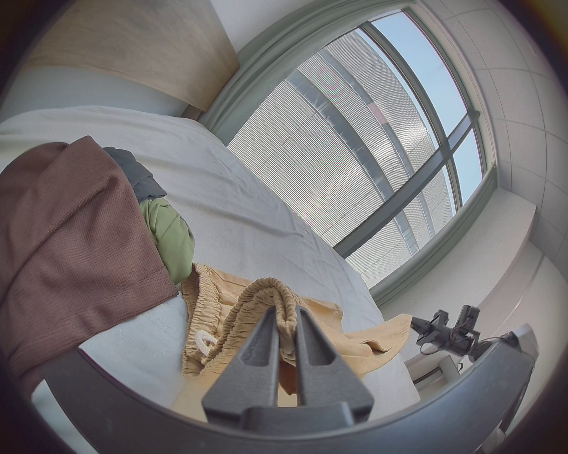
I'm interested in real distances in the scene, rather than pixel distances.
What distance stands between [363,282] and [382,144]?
1254 millimetres

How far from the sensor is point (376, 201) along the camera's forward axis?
4.216ft

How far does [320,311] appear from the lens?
1.248 feet

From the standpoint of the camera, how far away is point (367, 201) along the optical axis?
127.5cm

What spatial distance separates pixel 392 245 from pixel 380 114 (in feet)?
4.100

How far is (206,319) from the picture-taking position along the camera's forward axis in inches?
5.25

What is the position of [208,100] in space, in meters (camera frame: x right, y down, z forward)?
(-0.461, -0.778, 0.711)

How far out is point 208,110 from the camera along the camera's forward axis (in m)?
0.780

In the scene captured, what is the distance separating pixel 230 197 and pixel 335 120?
1.017 m

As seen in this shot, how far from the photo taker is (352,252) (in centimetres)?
138.8

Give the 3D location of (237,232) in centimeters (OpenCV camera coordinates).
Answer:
(-11.5, 1.2, 37.4)

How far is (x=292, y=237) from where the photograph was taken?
0.659 meters

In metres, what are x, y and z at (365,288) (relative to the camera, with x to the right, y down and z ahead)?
(0.724, 0.541, 1.204)

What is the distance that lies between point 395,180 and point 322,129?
841 mm

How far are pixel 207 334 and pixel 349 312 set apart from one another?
0.604m

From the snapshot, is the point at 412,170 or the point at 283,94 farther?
the point at 412,170

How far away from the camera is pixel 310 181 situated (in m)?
1.160

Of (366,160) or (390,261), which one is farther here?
(390,261)

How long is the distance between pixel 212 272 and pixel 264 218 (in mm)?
373

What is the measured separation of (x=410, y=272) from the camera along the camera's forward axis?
144.3 cm

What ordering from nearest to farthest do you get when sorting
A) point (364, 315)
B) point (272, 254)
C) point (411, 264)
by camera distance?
point (272, 254)
point (364, 315)
point (411, 264)

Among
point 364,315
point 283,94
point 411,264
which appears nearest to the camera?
point 364,315

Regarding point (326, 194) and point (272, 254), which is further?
point (326, 194)
